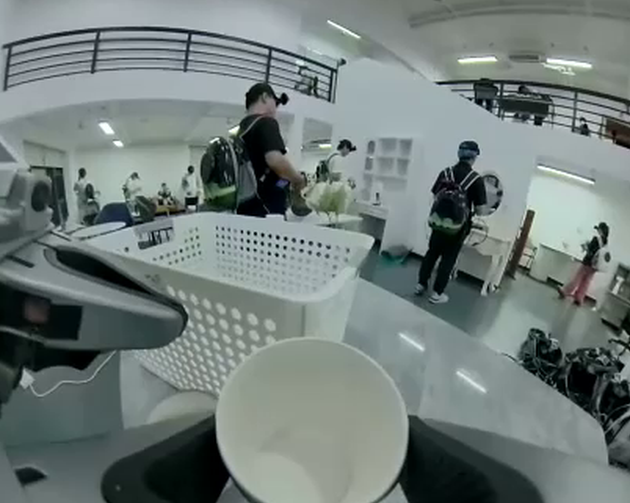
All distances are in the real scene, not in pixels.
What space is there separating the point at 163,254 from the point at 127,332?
336mm

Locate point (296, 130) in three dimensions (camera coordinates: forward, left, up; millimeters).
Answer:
(4687, 360, 2438)

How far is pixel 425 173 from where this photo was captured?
3.459m

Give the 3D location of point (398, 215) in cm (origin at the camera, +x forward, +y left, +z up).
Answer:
(366.4, -130.7, 59.5)

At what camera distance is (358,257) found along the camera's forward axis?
0.253 meters

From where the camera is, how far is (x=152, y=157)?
15.062 feet

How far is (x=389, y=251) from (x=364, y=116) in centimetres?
251.8

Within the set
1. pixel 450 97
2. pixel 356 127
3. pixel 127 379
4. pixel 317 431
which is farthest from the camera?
pixel 356 127

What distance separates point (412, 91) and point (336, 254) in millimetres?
4293

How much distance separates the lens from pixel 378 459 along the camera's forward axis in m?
0.056

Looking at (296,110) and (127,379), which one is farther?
(296,110)

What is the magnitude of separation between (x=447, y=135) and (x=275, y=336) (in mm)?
3996

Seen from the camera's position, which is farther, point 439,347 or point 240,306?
point 439,347

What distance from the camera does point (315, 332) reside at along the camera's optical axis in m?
0.167

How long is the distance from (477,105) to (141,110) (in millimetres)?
5337

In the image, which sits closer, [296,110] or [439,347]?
[439,347]

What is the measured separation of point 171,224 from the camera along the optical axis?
402 millimetres

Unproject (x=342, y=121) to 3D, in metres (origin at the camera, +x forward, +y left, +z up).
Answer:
(4.507, -0.516, 2.560)

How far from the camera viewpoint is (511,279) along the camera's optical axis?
3.319 meters

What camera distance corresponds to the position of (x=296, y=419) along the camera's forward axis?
0.074 meters

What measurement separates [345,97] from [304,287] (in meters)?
5.097

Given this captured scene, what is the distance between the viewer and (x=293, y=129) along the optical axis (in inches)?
182.87

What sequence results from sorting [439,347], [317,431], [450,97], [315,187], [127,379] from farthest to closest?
[450,97] > [315,187] > [439,347] > [127,379] > [317,431]
